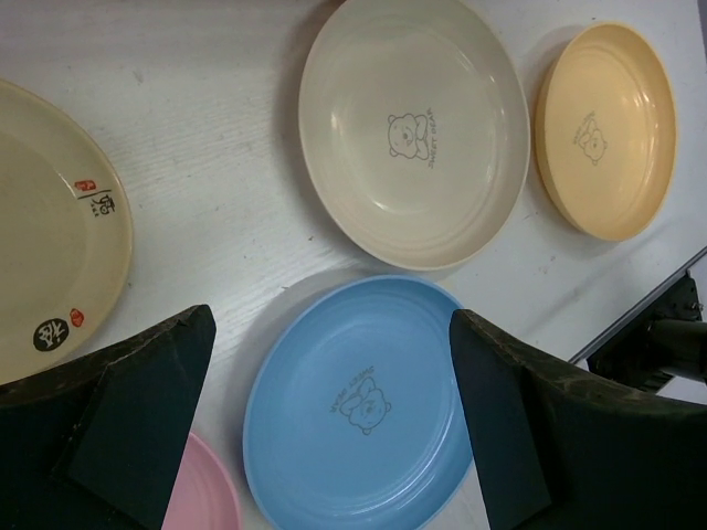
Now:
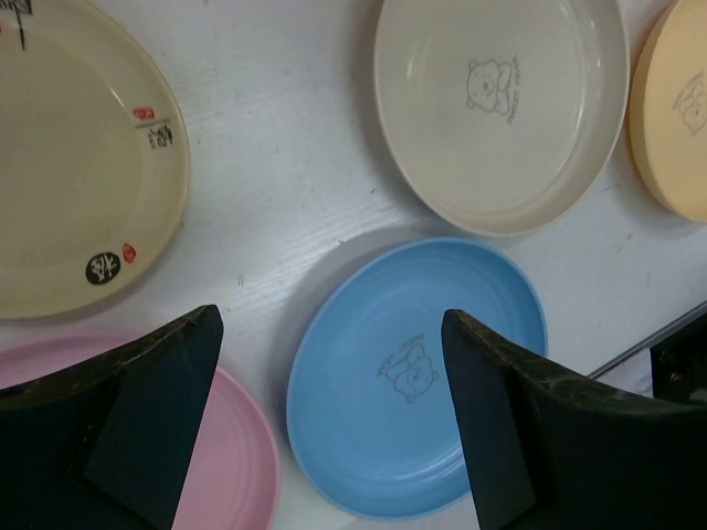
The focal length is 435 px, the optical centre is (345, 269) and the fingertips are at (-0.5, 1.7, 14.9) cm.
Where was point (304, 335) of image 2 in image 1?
[255, 380]
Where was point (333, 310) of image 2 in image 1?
[281, 353]
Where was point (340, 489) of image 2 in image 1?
[302, 528]
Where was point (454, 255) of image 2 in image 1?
[393, 291]
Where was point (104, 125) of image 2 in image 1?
[46, 199]
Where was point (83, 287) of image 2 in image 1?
[31, 356]
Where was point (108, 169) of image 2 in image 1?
[53, 239]
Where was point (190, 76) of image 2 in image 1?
[129, 148]
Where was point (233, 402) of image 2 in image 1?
[191, 454]
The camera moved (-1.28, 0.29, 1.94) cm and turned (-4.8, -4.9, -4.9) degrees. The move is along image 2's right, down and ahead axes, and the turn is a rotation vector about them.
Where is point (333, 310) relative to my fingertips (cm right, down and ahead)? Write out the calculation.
In image 1: (281, 353)
Lens distortion: small
With the camera's turn undone = (281, 353) rotated by (4.8, 4.9, 4.9) degrees = (314, 311)
Shift in x = 314 - 333 = -19 px
Pixels from centre = 314 - 345 = -31 px
Depth = (focal length · move right - pixels from centre · move ahead) / shift = (435 · (-1.28) - (-31) · 1.94) / (-19) = (-556.8 - (-60.14)) / (-19) = -496.66 / (-19) = 26.1 cm
Right of the camera = (x - centre x) · depth / focal length = (333 - 345) · 26.1 / 435 = -0.7 cm
Down from the camera = (y - centre y) · depth / focal length = (310 - 269) · 26.1 / 435 = 2.5 cm
Offset = (right, down, depth) - fingertips = (-0.7, 2.5, 26.1) - (-0.5, 1.7, 14.9) = (-0.2, 0.8, 11.2) cm
If I closed now, would that point be between the fingertips? no
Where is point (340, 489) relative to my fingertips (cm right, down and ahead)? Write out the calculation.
In image 1: (302, 528)
Lens distortion: small, but the shift is too small to rely on once the turn is undone
Depth ≈ 28.7 cm
Right of the camera ≈ -0.3 cm
Down from the camera ≈ 14.7 cm
Offset = (right, down, depth) - fingertips = (-0.3, 14.7, 28.7) - (-0.5, 1.7, 14.9) = (0.2, 13.0, 13.8) cm
If I closed now, would that point be between the fingertips? no
